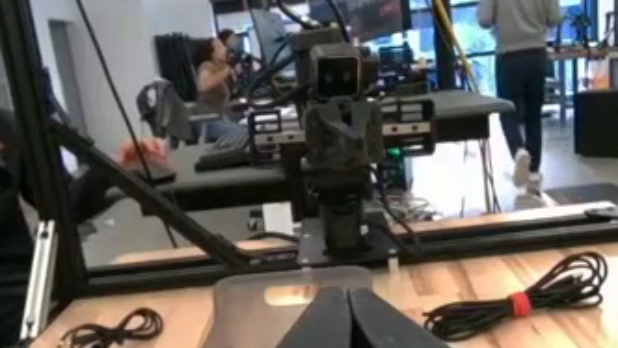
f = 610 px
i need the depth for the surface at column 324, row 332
Around 8 centimetres.
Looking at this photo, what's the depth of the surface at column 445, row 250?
Around 75 centimetres.
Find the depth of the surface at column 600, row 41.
Around 457 centimetres.
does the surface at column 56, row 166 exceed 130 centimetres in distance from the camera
No.
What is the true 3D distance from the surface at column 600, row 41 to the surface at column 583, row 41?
Around 15 centimetres.
